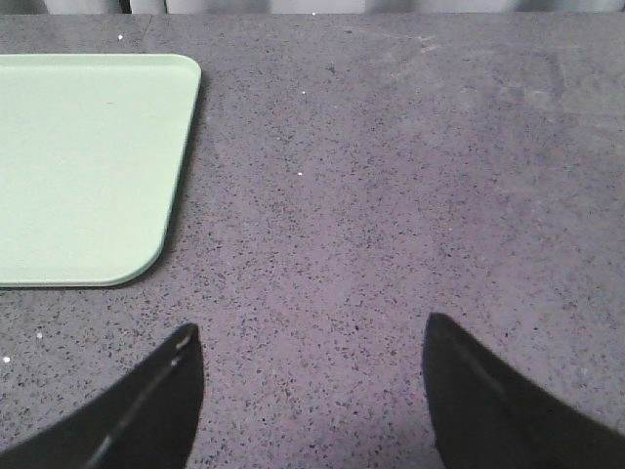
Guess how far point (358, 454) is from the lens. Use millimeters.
around 262 millimeters
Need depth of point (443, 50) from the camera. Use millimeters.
around 508 millimeters
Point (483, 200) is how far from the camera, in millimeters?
around 376 millimeters
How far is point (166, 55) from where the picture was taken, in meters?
around 0.48 meters
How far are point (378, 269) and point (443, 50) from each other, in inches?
around 11 inches
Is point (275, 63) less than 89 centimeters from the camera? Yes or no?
yes
